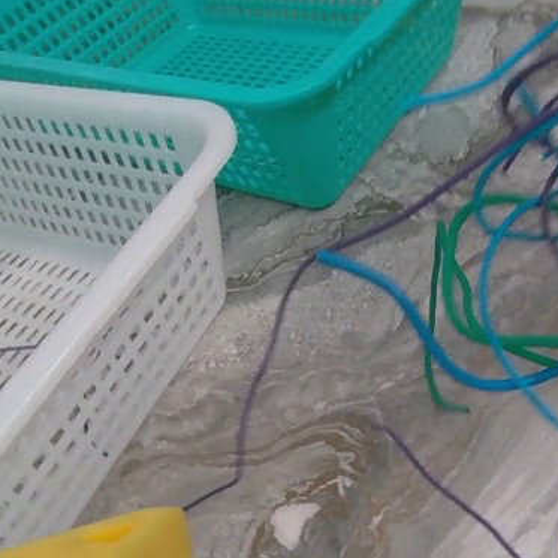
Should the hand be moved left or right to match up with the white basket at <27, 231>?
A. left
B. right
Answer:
A.
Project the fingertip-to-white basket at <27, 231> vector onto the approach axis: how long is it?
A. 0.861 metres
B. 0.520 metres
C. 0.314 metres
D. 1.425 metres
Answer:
C.
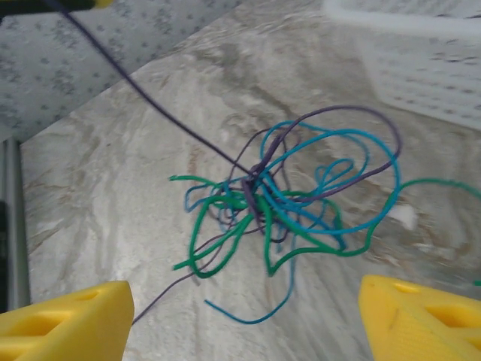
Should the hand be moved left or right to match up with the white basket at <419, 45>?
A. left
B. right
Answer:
B.
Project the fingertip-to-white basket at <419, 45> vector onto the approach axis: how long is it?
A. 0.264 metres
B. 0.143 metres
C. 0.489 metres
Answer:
B.
